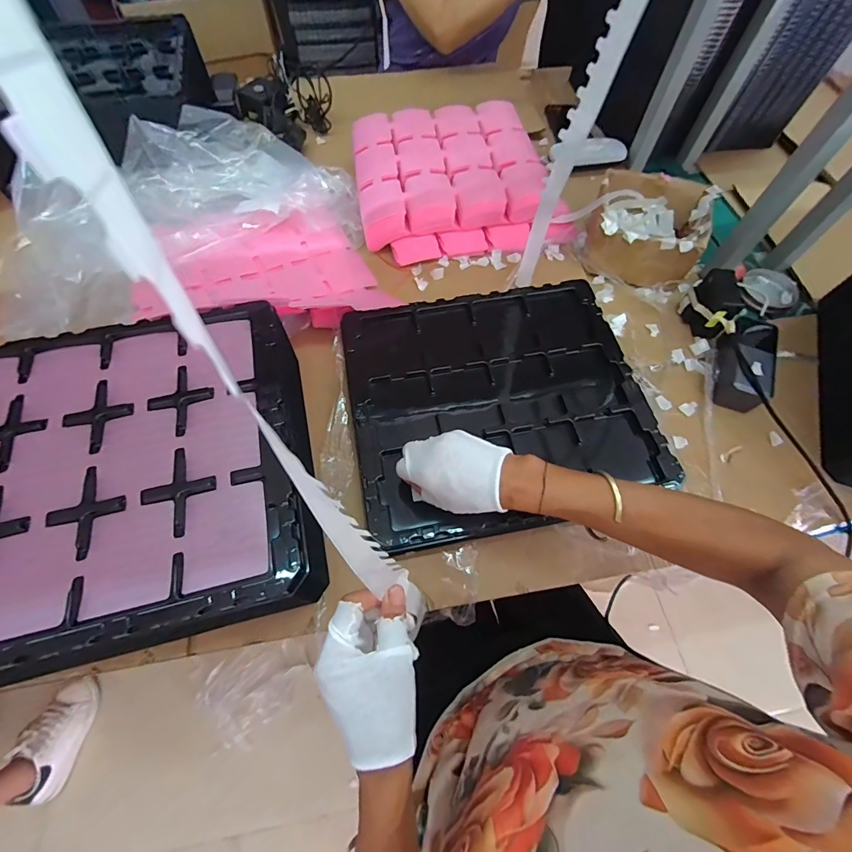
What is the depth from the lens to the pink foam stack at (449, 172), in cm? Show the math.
Opposite edges: (355, 175), (547, 175)
Actual span parallel to the image plane ≈ 34.3 cm
Span in the image = 547 - 355 = 192 px
Focal length ≈ 400 px
Depth = focal length * actual span / span in the image = 400 * 34.3 / 192 = 71.5 cm
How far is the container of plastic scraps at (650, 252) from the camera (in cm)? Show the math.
Opposite edges: (584, 221), (705, 249)
Actual span parallel to the image plane ≈ 20.7 cm
Span in the image = sqrt((705 - 584)^2 + (249 - 221)^2) = 124 px
Depth = focal length * actual span / span in the image = 400 * 20.7 / 124 = 66.8 cm
